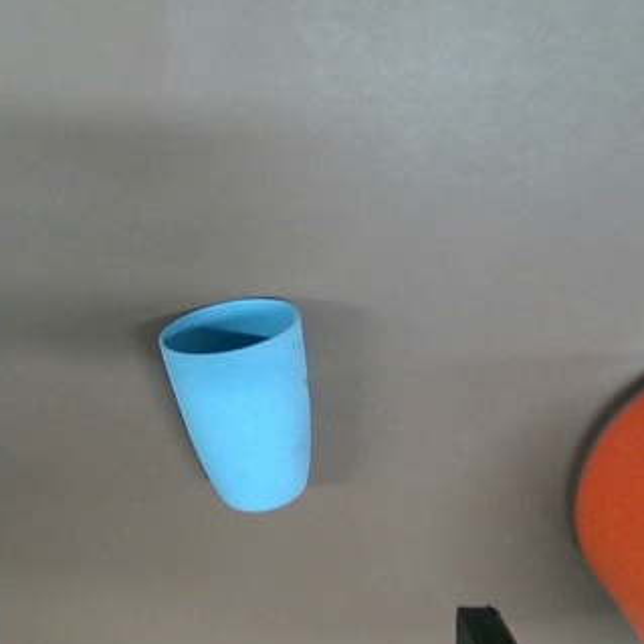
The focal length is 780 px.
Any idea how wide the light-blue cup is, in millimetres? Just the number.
67

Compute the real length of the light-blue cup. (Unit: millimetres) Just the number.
120

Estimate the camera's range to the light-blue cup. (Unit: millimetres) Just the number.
394

